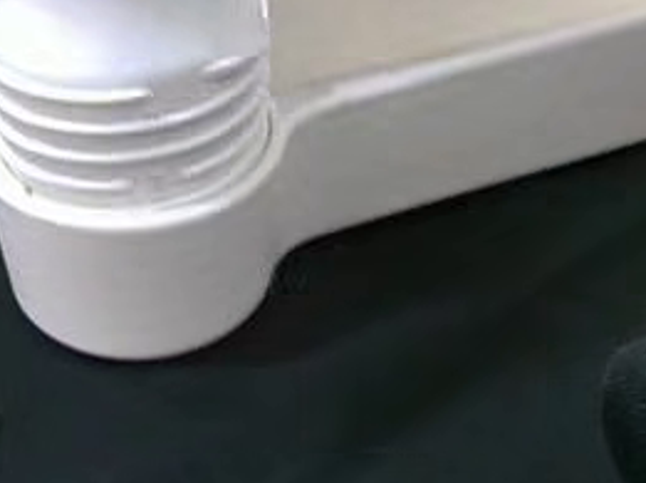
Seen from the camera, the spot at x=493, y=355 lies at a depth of 0.208 m.
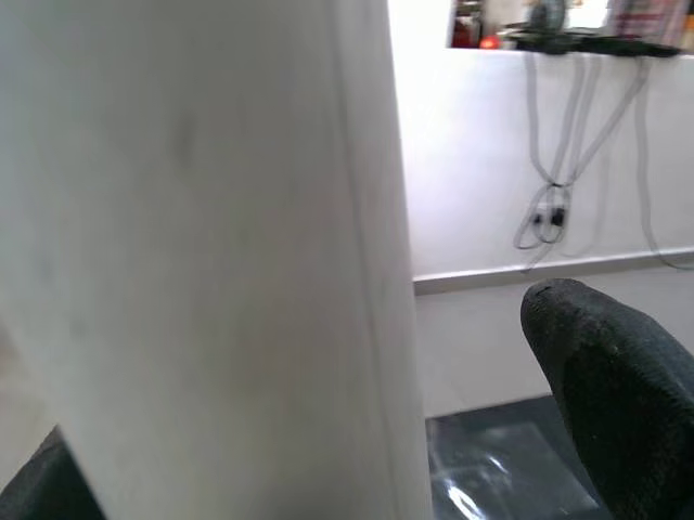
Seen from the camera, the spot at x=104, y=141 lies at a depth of 0.045 m.
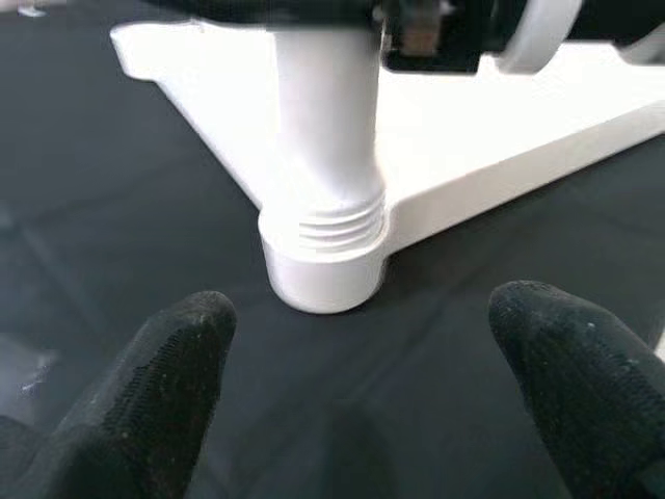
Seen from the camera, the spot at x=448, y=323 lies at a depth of 0.189 m.
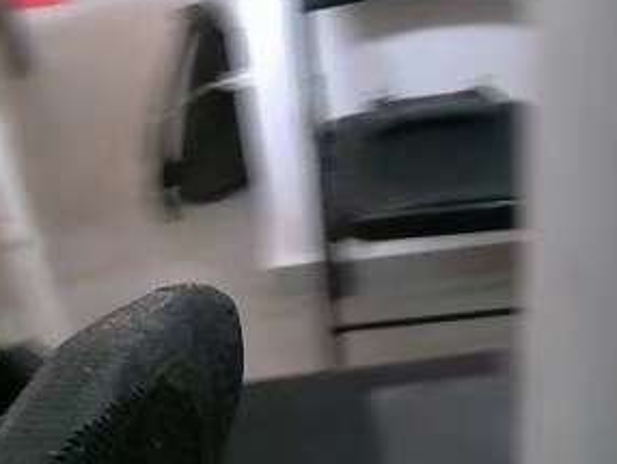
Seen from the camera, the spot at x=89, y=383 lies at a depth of 0.076 m.
